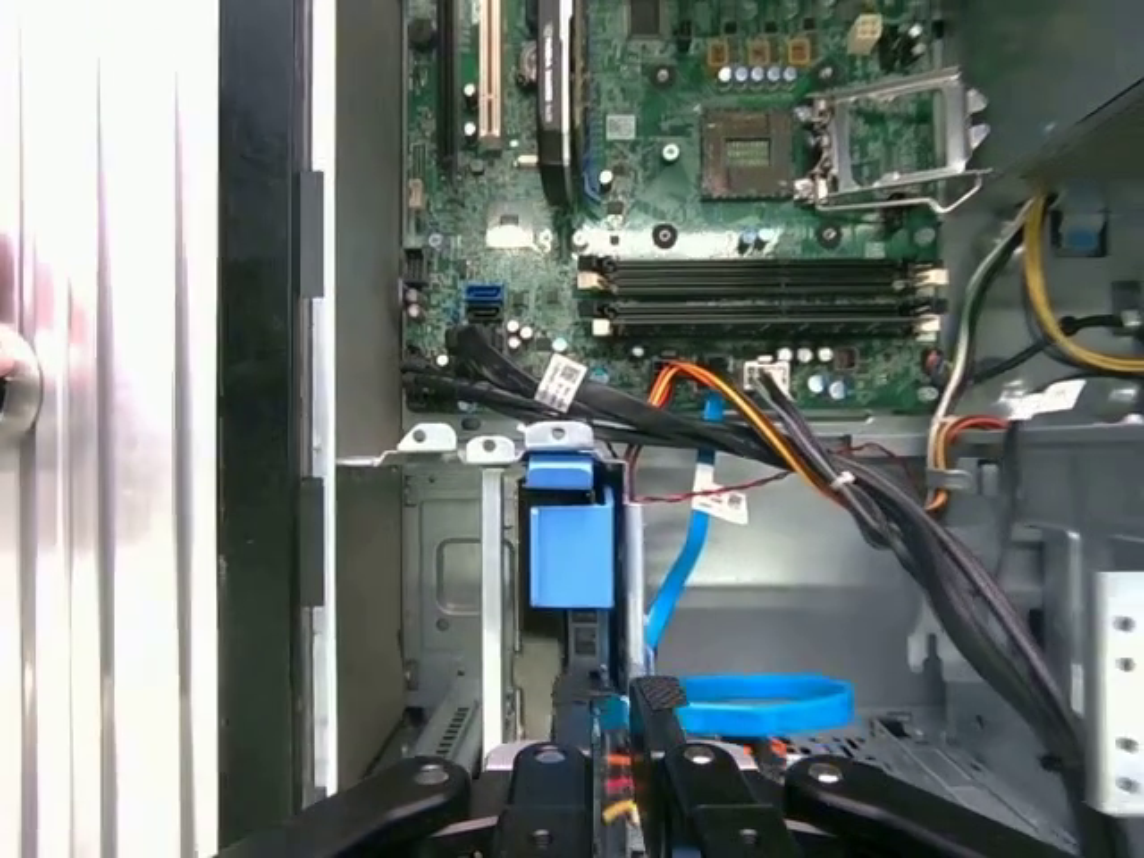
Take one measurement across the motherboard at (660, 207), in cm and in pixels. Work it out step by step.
Real span ≈ 23.6 cm
Edges: (404, 207), (926, 207)
Span in the image = 926 - 404 = 522 px
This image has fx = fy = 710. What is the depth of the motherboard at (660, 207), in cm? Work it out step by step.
Distance from the camera = focal length × real span / span in the image = 710 × 23.6 / 522 = 32.1 cm
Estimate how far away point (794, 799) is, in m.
0.107
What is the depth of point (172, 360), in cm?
34.9
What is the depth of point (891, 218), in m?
0.319
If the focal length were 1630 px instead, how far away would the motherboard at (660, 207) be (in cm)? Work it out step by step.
Distance from the camera = focal length × real span / span in the image = 1630 × 23.6 / 522 = 73.7 cm
